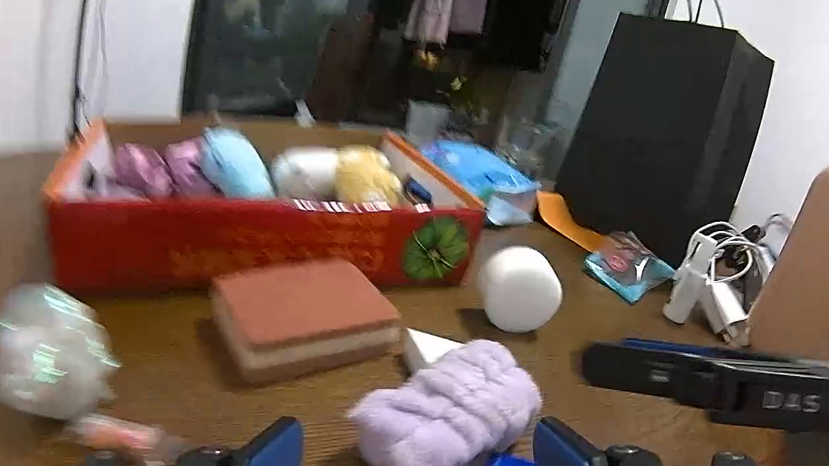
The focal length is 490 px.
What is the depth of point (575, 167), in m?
0.686
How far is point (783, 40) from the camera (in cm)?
175.6
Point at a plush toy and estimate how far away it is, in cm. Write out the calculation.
Position in the image: (361, 179)
Edges: (335, 172), (396, 177)
Apparent span = √((396 - 335)² + (177 - 172)²) = 61 px
Real span ≈ 6.1 cm
Distance = focal length × real span / apparent span = 490 × 6.1 / 61 = 49.0 cm
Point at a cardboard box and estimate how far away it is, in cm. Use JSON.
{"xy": [167, 244], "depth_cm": 29.0}
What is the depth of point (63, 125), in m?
1.393
